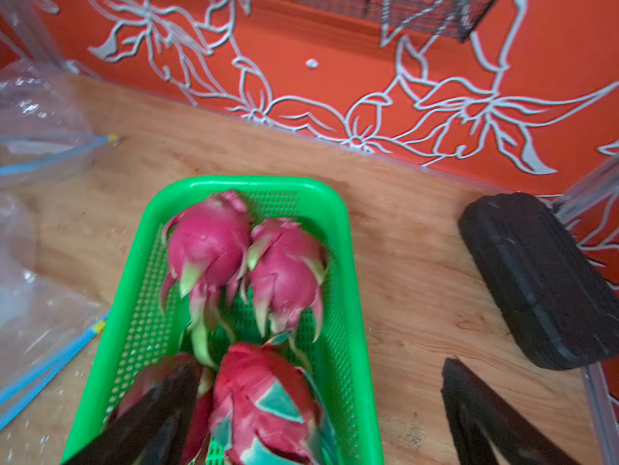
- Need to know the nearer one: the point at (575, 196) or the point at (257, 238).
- the point at (257, 238)
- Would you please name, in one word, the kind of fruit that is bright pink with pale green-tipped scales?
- Dragonfruit
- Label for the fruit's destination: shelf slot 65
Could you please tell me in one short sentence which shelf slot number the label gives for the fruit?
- The label gives shelf slot 65.
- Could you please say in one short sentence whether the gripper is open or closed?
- The gripper is open.
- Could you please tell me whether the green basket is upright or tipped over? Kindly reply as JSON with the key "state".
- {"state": "upright"}
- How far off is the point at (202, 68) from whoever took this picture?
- roughly 0.560 metres
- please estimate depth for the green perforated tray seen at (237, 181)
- roughly 0.379 metres
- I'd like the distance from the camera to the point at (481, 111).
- roughly 0.456 metres
